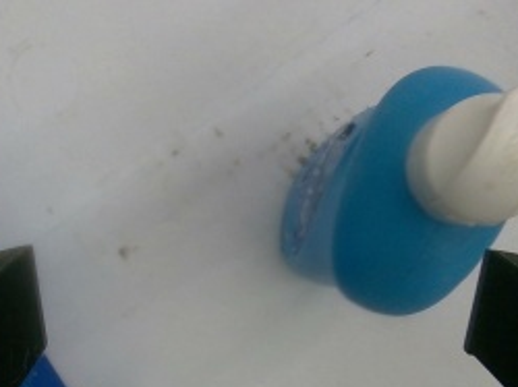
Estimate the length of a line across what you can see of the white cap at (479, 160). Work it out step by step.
True span ≈ 3.2 cm
Opposite edges: (464, 223), (495, 94)
Apparent span = √((495 − 464)² + (223 − 94)²) = 133 px
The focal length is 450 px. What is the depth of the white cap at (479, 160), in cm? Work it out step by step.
Distance = focal length × true span ÷ apparent span = 450 × 3.2 ÷ 133 = 10.8 cm
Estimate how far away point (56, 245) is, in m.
0.306
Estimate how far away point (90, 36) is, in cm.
30.0
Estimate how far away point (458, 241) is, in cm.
13.6
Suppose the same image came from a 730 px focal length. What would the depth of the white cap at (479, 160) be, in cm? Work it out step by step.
Distance = focal length × true span ÷ apparent span = 730 × 3.2 ÷ 133 = 17.6 cm
